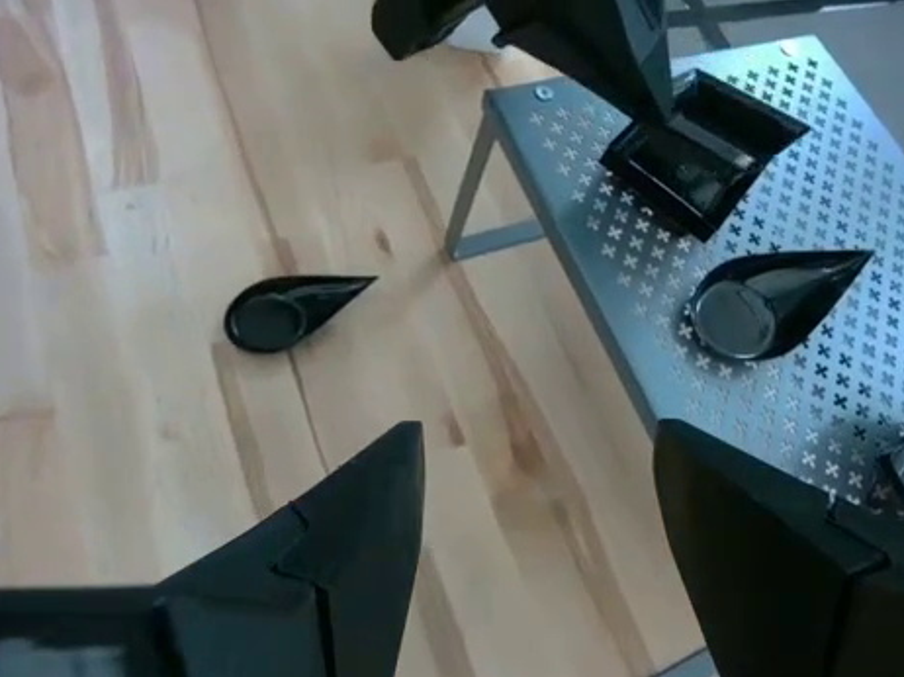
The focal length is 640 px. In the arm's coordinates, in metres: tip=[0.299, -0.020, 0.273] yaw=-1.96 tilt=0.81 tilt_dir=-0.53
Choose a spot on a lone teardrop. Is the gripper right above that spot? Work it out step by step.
Lone teardrop: pixel (292, 314)
Spot straight below the gripper: (435, 586)
Offset right in the image ≈ -0.099 m
Offset up in the image ≈ 0.157 m
Image right, in the arm's axes = (cos(yaw), sin(yaw)) = (cos(-1.96), sin(-1.96)) = (-0.379, -0.925)
Image up, in the arm's axes = (-sin(yaw), cos(yaw)) = (0.925, -0.379)
Move = offset right × image right + offset up × image up = -0.099 × (-0.379, -0.925) + 0.157 × (0.925, -0.379) = (0.183, 0.032) m
New position = tip + move = (0.299, -0.020) + (0.183, 0.032) = (0.482, 0.012) m
Distance to move = √(0.183² + 0.032²) = 0.186 m
Lined up (within 0.02 m)? 0.186 ≥ 0.02, so no
